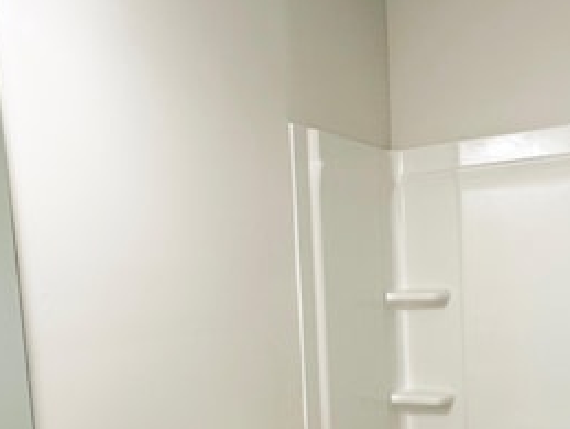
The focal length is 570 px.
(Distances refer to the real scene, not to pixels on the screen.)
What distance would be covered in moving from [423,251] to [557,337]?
0.66 m

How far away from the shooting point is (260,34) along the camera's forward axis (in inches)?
75.6

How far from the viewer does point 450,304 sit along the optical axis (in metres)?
2.29

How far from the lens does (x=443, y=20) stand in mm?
2417

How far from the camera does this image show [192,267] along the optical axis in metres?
1.60

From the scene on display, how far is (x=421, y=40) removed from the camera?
2475mm

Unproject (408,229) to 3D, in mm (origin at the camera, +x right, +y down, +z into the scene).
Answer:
(548, 78, 2418)

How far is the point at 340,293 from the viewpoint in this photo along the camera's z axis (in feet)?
6.79

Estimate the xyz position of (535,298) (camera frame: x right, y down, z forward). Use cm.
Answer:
(98, 33, 206)

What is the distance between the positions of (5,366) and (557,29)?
6.86ft

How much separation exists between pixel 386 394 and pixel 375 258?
1.92 feet

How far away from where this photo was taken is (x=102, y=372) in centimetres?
137

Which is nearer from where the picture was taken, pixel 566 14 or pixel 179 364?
pixel 179 364

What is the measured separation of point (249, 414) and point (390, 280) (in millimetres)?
980

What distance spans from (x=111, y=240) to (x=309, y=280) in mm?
737

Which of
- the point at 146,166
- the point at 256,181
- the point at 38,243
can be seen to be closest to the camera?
the point at 38,243

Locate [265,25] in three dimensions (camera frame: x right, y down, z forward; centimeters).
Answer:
(-4, -57, 194)

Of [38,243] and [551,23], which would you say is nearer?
[38,243]

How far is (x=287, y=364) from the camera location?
1.85 m

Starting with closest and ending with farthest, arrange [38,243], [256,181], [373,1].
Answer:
[38,243]
[256,181]
[373,1]

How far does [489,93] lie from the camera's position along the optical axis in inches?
89.9

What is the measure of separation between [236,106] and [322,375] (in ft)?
3.04

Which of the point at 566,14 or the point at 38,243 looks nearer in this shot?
the point at 38,243
